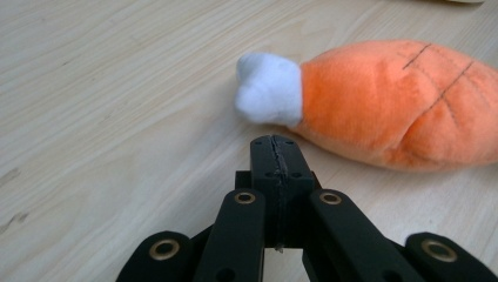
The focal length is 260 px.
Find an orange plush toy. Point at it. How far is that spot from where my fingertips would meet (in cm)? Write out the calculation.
Where the fingertips would meet: at (272, 155), depth ≈ 11.2 cm
Orange plush toy: at (391, 101), depth ≈ 11.2 cm
Ahead = object depth − fingertip depth = 11.2 − 11.2 = 0.0 cm
Right of the fingertips ≈ 5.3 cm
Down from the fingertips ≈ -2.4 cm
Distance = √(ahead² + right² + down²) = √(0.0² + 5.3² + (-2.4)²) = 5.8 cm
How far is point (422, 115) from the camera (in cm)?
11.0
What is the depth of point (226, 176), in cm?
14.5
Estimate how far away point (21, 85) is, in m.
0.17
